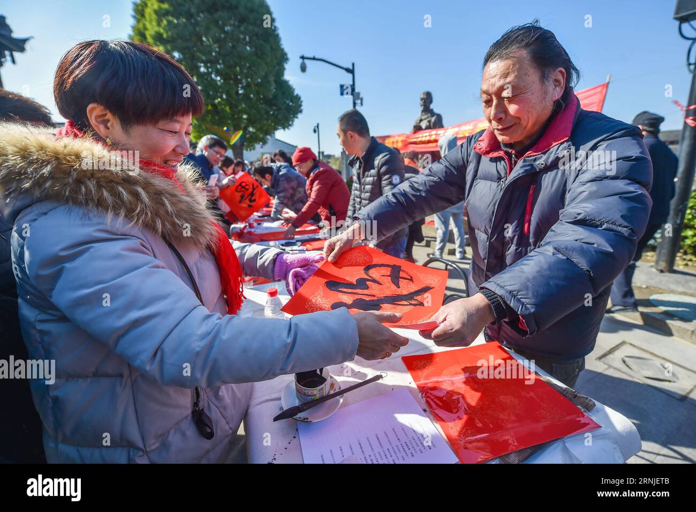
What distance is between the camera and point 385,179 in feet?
11.2

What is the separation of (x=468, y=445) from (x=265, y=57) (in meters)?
23.0

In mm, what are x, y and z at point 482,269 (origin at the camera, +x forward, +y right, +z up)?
(1614, 723, -75)

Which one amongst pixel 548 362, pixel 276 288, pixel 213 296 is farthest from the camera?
pixel 276 288

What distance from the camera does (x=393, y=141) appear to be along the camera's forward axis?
12742mm

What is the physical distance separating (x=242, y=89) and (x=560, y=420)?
22419mm

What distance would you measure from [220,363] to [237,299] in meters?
0.59

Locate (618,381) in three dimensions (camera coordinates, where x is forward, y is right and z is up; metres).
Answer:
(2.63, 2.37, -1.10)

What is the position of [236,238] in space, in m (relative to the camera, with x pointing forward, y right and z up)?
(3.78, -1.40, 0.22)

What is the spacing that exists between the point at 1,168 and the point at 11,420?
883 mm

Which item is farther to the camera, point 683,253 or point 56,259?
point 683,253

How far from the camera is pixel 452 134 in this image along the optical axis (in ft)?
18.5

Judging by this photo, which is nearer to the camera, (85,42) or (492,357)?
(85,42)

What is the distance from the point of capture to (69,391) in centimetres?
82

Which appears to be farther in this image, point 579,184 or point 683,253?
point 683,253

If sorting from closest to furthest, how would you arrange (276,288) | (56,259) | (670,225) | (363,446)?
(56,259) → (363,446) → (276,288) → (670,225)

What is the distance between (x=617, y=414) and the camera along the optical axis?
1.02 metres

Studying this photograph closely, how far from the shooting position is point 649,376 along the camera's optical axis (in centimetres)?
266

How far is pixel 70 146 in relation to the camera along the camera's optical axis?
2.80 ft

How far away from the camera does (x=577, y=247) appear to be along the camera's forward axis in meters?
1.02

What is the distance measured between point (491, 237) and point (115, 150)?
1.52 m

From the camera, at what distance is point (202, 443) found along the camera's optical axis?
0.96 m

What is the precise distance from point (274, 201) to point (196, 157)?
5.42ft
